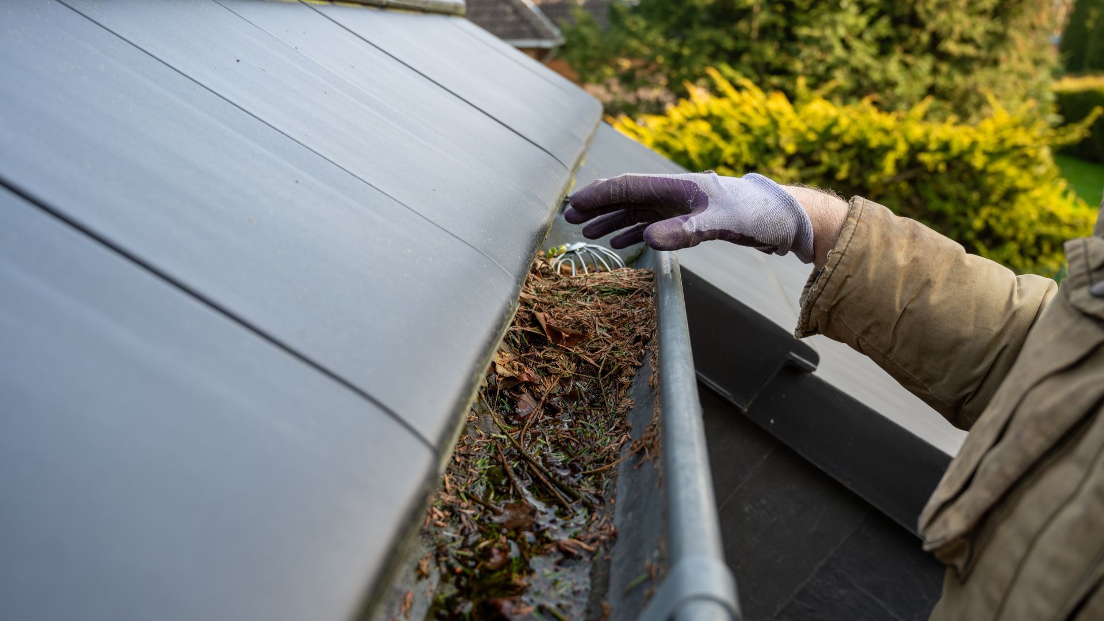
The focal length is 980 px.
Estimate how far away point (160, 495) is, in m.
0.489
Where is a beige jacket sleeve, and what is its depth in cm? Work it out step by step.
Position in the image: (922, 310)
Opposite edges: (829, 259), (1015, 358)
Span in pixels = sqrt((1015 - 829)^2 + (358 - 259)^2) = 211 px
True span: about 19.0 cm
Distance = focal length * true span / span in pixels = 980 * 19.0 / 211 = 88.2 cm
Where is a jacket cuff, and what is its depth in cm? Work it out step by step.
Position in the image: (828, 275)
Opposite edges: (801, 337), (862, 198)
Span in pixels = sqrt((862 - 801)^2 + (337 - 198)^2) = 152 px
True span: about 13.9 cm
Distance = focal length * true span / span in pixels = 980 * 13.9 / 152 = 89.6 cm
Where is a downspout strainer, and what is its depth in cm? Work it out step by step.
Position in the image: (583, 259)
Opposite edges: (544, 255), (624, 262)
Span in pixels = sqrt((624 - 544)^2 + (262 - 255)^2) = 80 px
True span: about 8.0 cm
Distance = focal length * true span / span in pixels = 980 * 8.0 / 80 = 98.0 cm
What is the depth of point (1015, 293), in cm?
87.0
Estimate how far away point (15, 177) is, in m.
0.573
